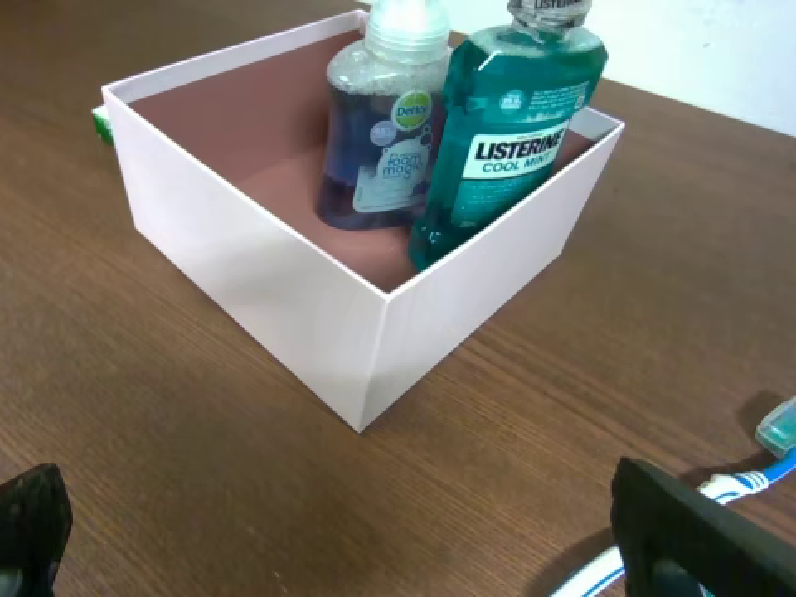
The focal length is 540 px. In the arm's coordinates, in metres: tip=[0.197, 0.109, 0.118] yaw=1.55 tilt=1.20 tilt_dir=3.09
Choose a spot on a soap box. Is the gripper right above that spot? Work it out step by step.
Soap box: pixel (219, 116)
Spot straight below the gripper: below the image
Error right in the image ≈ -0.063 m
Error up in the image ≈ 0.267 m
Image right, in the arm's axes = (cos(yaw), sin(yaw)) = (cos(1.55), sin(1.55)) = (0.021, 1.000)
Image up, in the arm's axes = (-sin(yaw), cos(yaw)) = (-1.000, 0.021)
Move = error right × image right + error up × image up = -0.063 × (0.021, 1.000) + 0.267 × (-1.000, 0.021) = (-0.268, -0.057) m
Target = tip + move = (0.197, 0.109) + (-0.268, -0.057) = (-0.071, 0.052) m
Distance to move = √((-0.268)² + (-0.057)²) = 0.274 m
Lined up (within 0.02 m)? 0.274 ≥ 0.02, so no
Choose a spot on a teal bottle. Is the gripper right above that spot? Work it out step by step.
Teal bottle: pixel (528, 63)
Spot straight below the gripper: below the image
Error right in the image ≈ 0.085 m
Error up in the image ≈ 0.191 m
Image right, in the arm's axes = (cos(yaw), sin(yaw)) = (cos(1.55), sin(1.55)) = (0.021, 1.000)
Image up, in the arm's axes = (-sin(yaw), cos(yaw)) = (-1.000, 0.021)
Move = error right × image right + error up × image up = 0.085 × (0.021, 1.000) + 0.191 × (-1.000, 0.021) = (-0.189, 0.089) m
Target = tip + move = (0.197, 0.109) + (-0.189, 0.089) = (0.008, 0.198) m
Distance to move = √((-0.189)² + 0.089²) = 0.209 m
Lined up (within 0.02 m)? 0.209 ≥ 0.02, so no
